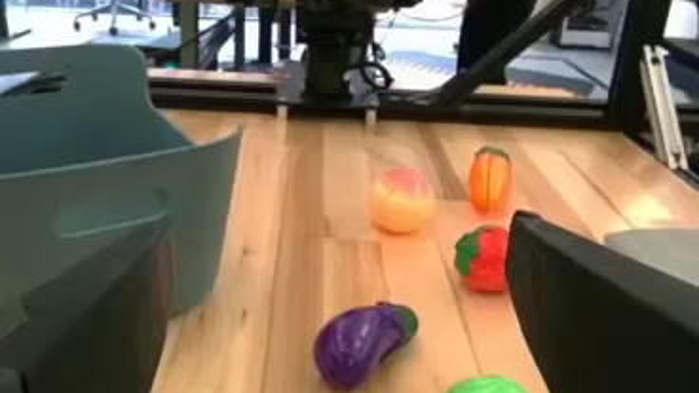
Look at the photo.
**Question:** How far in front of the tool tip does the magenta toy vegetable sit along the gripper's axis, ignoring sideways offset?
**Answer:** Around 7.2 in.

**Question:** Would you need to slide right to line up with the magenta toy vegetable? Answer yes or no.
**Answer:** Yes.

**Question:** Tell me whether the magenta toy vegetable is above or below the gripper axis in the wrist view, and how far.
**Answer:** Down 6.2 in.

